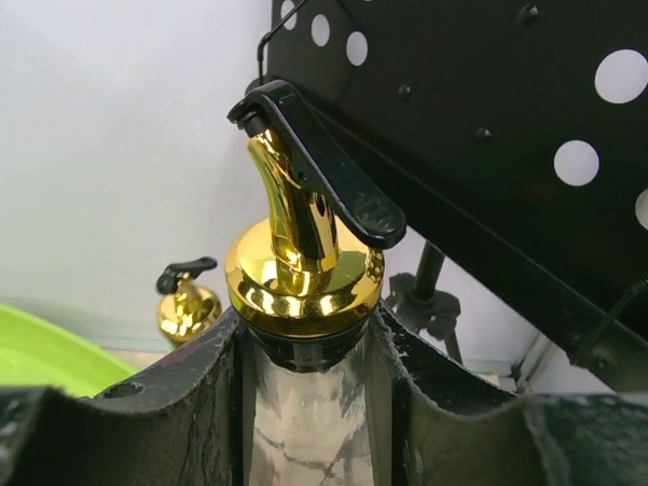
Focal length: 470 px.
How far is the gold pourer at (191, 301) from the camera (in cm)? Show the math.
Physical size ≈ 3.1 cm
Edge pixels: (159, 305), (218, 298)
Size in pixels = √((218 − 159)² + (305 − 298)²) = 59 px
Distance from the camera = focal length × physical size ÷ size in pixels = 470 × 3.1 ÷ 59 = 24.7 cm
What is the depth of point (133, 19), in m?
0.447
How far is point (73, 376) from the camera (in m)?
0.641
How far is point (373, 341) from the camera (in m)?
0.117
